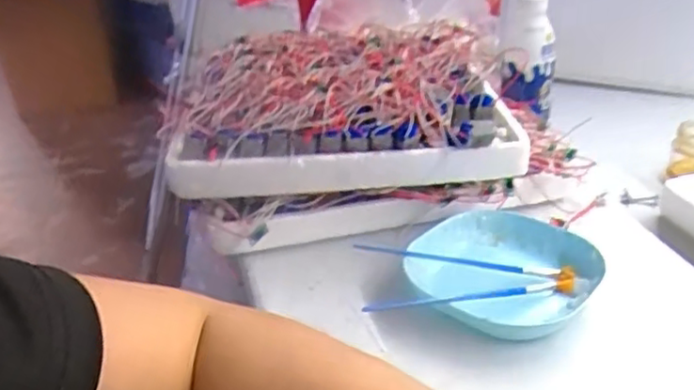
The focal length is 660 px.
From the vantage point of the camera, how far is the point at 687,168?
0.588 m

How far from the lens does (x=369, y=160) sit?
52.0 centimetres

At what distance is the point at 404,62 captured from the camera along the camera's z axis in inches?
24.80

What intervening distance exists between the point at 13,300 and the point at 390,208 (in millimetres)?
335

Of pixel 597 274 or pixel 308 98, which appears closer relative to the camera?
pixel 597 274

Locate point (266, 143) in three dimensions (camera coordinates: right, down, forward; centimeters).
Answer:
(-6.2, -4.1, 52.7)

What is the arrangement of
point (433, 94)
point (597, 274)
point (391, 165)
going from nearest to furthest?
point (597, 274)
point (391, 165)
point (433, 94)

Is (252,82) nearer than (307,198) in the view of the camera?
No

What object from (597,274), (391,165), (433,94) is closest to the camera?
(597,274)

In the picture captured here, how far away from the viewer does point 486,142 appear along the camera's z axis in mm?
519

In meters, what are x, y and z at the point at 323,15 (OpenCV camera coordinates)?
(-0.031, -0.241, 0.898)

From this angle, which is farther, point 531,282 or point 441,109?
point 441,109

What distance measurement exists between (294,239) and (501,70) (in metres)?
0.358

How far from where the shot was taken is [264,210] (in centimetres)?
53.1

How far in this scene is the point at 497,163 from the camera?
52.3 cm

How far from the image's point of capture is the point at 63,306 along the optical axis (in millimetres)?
277

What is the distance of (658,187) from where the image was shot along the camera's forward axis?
58.1 centimetres

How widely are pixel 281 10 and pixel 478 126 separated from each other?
1065mm

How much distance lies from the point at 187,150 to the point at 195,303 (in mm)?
221

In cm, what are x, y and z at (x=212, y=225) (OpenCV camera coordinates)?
(-10.7, 2.4, 54.2)

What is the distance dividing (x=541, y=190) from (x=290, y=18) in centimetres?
99.0

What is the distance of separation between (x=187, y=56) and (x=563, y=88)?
1.758 ft

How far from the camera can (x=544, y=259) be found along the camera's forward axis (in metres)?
0.503
